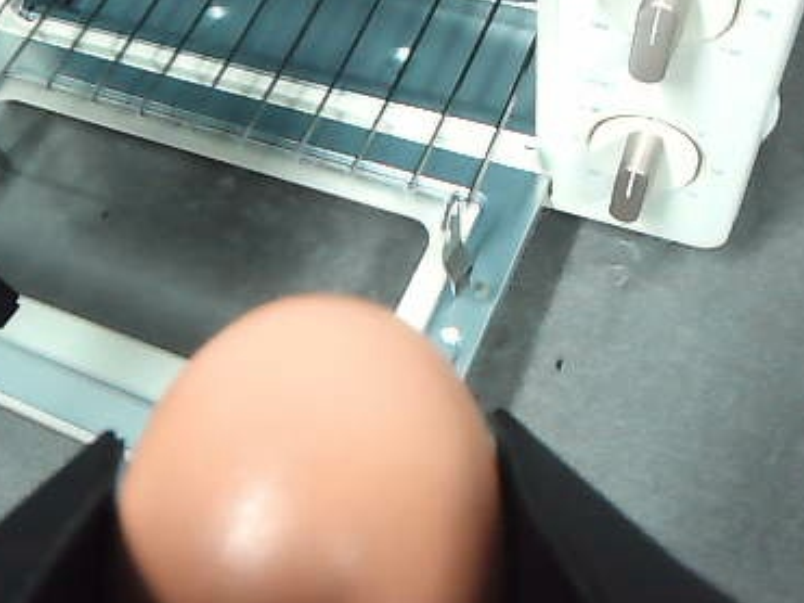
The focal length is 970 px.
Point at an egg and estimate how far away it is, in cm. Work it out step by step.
Location: (308, 569)
Opposite edges: (120, 518), (499, 518)
Size in pixels = 499 - 120 = 379 px
Physical size ≈ 3.8 cm
Distance = focal length * physical size / size in pixels = 970 * 3.8 / 379 = 9.7 cm
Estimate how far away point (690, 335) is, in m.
0.376
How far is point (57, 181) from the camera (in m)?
0.477
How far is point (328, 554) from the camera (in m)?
0.092
